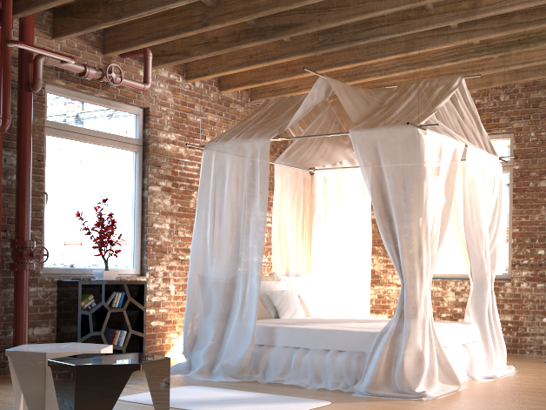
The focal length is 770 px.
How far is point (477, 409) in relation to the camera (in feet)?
17.0

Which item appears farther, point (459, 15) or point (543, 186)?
point (543, 186)

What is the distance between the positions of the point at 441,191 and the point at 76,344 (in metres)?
3.03

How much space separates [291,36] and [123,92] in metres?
1.92

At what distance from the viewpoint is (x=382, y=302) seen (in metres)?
9.94

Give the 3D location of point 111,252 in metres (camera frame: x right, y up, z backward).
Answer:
(-1.65, -0.49, -8.16)

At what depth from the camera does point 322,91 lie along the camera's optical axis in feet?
22.8

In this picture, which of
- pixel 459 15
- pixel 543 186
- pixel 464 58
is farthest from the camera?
pixel 543 186

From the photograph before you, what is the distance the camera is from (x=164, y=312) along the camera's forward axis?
8.59m

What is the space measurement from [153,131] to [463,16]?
3.52 m

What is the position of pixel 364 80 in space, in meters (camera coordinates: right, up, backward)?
(1.06, 1.44, -8.99)

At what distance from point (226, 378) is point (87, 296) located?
5.57 ft

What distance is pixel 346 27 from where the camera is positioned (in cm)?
777

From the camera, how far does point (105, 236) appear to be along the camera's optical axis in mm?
7802

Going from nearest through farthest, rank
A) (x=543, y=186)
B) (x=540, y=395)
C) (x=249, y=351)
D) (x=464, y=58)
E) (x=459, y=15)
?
1. (x=540, y=395)
2. (x=249, y=351)
3. (x=459, y=15)
4. (x=464, y=58)
5. (x=543, y=186)

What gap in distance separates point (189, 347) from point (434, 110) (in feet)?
9.93

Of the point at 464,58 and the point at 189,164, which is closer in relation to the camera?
the point at 464,58

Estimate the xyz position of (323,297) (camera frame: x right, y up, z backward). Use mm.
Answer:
(549, -995, -8250)

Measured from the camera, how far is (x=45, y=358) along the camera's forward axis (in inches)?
174

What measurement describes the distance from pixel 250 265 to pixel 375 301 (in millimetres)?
3660

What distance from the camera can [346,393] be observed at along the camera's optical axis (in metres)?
5.92

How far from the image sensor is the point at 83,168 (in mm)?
7925

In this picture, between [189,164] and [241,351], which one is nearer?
[241,351]
